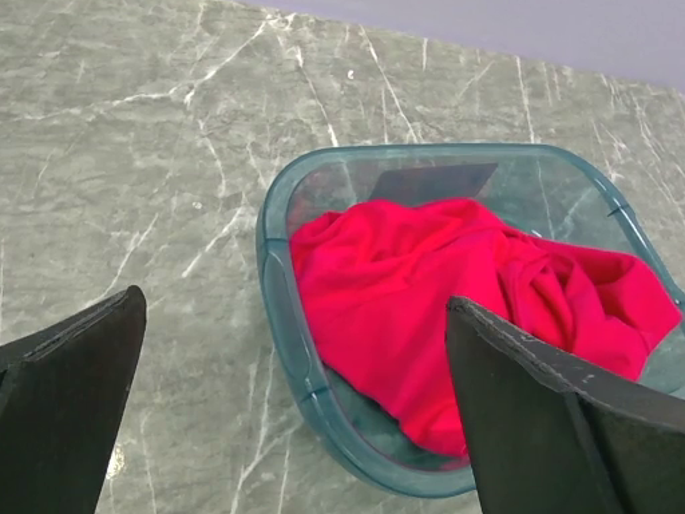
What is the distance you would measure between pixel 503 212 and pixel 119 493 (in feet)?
1.34

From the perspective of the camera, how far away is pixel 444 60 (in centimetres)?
65.6

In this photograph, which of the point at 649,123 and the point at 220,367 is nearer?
the point at 220,367

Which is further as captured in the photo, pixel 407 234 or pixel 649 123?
pixel 649 123

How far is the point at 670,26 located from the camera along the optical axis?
2.429 feet

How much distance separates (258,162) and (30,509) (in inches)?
15.85

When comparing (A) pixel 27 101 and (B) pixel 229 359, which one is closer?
(B) pixel 229 359

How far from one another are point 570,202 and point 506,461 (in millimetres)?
479

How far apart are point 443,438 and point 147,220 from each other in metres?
0.27

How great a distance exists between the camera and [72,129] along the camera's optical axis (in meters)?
0.41

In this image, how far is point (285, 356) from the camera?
0.32m

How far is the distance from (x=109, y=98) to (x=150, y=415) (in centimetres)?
27.5

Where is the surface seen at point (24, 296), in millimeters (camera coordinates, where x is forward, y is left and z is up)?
(342, 216, -27)

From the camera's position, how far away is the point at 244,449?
0.35 metres

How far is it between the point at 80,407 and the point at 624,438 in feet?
0.33

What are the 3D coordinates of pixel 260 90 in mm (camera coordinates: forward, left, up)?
(514, 82, 166)

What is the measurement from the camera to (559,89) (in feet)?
2.38

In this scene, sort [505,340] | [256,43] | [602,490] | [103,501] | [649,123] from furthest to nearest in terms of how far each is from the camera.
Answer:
1. [649,123]
2. [256,43]
3. [103,501]
4. [505,340]
5. [602,490]

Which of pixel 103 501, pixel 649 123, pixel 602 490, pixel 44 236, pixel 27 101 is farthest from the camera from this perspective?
pixel 649 123

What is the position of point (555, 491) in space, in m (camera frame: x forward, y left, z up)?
(0.084, -0.033, -0.037)

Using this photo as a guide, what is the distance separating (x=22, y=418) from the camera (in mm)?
87

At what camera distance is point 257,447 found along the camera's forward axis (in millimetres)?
356

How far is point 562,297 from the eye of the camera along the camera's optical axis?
1.315 feet
